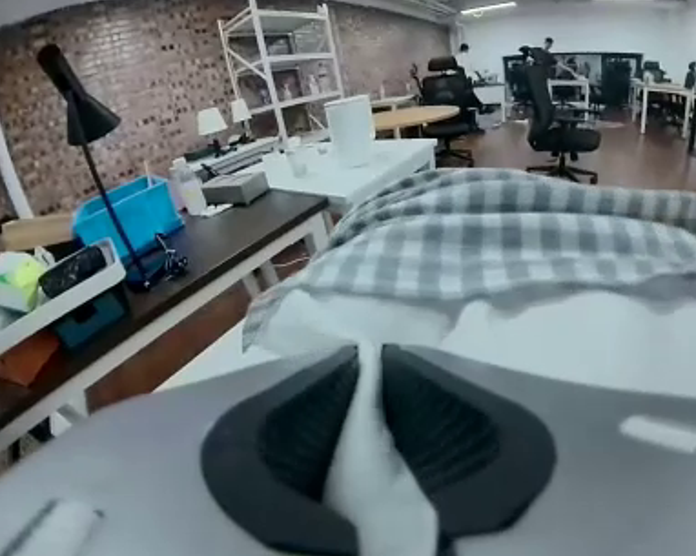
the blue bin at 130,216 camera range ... 0.6 meters
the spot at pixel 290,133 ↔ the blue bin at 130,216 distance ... 2.7 meters
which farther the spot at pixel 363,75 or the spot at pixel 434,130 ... the spot at pixel 363,75
